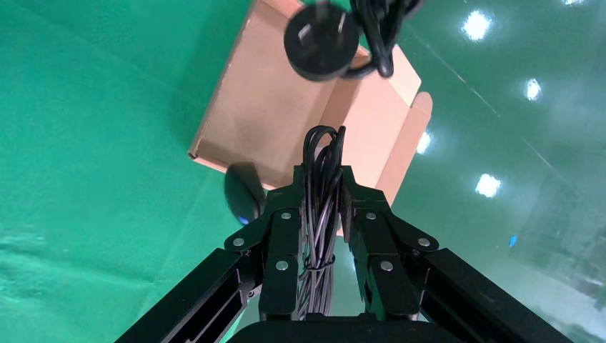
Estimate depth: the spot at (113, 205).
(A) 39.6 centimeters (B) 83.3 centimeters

(A)

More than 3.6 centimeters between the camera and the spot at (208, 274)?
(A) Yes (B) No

(A)

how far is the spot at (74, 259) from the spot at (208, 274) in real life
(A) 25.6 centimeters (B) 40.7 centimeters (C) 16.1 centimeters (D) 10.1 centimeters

(B)

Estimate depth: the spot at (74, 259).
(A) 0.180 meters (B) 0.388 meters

(B)

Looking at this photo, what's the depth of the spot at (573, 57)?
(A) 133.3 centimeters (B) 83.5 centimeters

(B)

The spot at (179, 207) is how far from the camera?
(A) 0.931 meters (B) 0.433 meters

(B)

